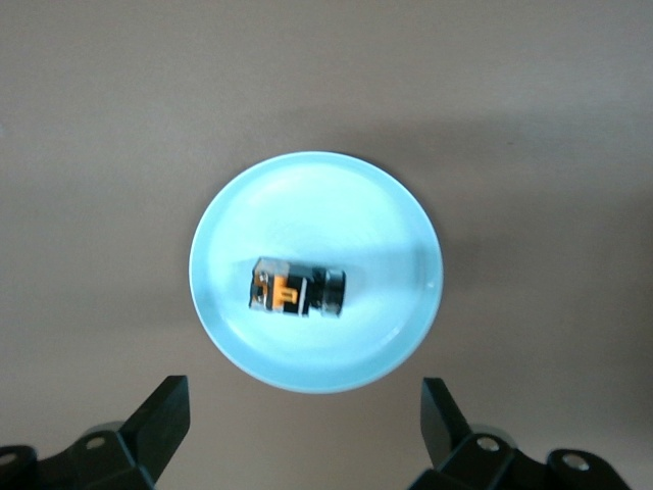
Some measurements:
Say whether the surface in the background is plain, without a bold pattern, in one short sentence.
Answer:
Yes, the background surface is plain.
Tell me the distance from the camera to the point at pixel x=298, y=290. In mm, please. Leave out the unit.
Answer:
275
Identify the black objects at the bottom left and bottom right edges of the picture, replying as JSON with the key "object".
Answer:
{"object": "gripper fingers"}
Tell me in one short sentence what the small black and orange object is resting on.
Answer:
The small black and orange object is on a light blue plate.
